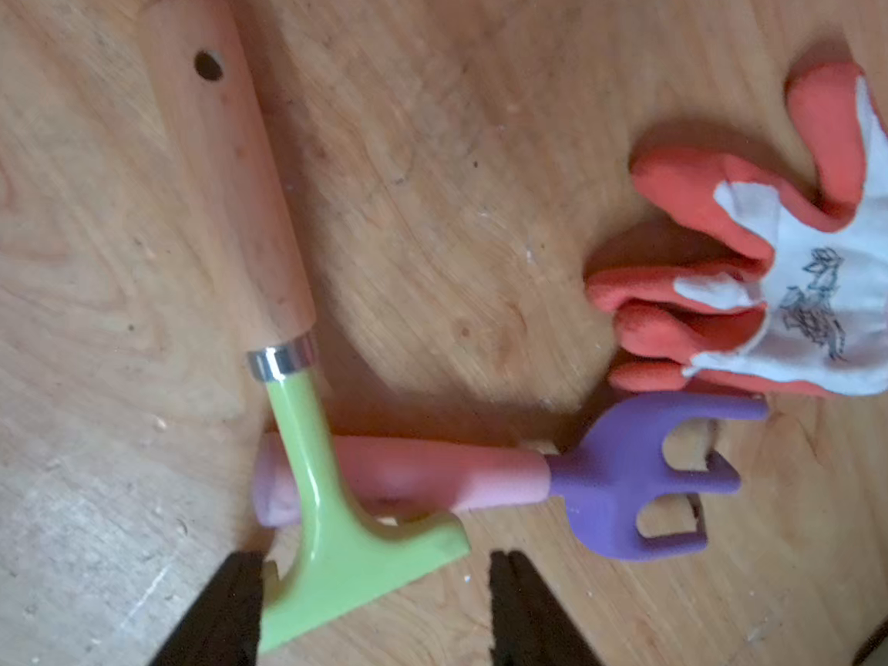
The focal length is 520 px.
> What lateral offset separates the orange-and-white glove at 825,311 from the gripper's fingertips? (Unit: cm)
19.4 cm to the right.
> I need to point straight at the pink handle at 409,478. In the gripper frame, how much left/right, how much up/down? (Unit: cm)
1.3 cm to the right and 3.9 cm down.
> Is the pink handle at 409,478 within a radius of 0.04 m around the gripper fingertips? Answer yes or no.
No.
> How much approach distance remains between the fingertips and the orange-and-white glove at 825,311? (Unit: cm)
12.9 cm.
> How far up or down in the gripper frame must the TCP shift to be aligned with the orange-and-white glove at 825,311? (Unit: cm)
2.2 cm down.
